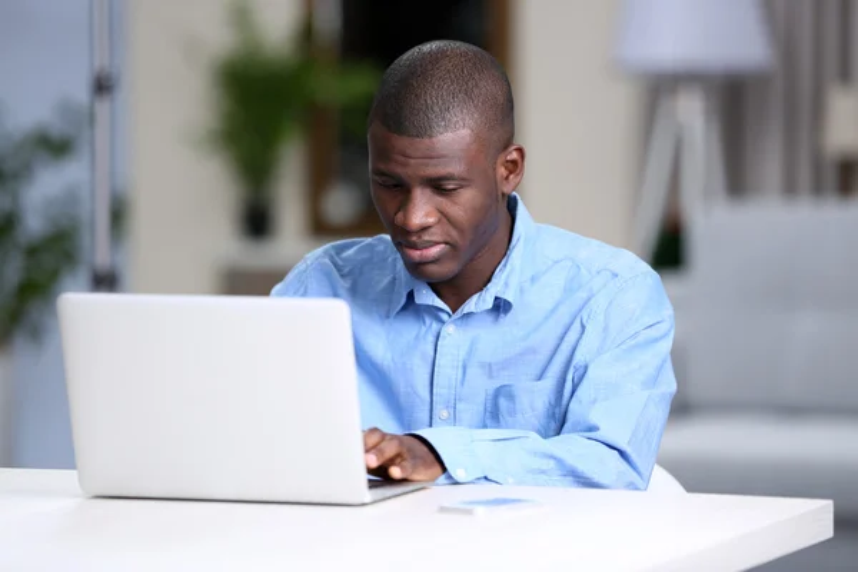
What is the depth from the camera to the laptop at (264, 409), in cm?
272.7
